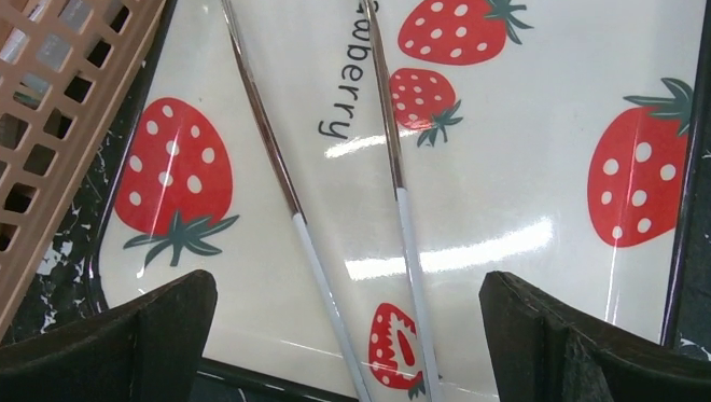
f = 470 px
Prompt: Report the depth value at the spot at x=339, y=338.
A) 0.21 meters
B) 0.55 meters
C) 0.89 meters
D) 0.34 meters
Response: A) 0.21 meters

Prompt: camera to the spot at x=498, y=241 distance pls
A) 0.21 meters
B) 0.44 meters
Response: A) 0.21 meters

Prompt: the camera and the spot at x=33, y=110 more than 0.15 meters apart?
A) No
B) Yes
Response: B) Yes

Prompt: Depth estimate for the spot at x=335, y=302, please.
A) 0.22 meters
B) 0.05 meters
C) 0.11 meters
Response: A) 0.22 meters

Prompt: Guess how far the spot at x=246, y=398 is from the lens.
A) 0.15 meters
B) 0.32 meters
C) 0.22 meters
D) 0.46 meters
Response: C) 0.22 meters

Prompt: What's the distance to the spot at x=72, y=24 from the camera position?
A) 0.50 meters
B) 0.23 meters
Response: B) 0.23 meters

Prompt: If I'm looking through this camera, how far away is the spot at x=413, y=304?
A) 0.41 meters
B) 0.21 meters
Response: B) 0.21 meters

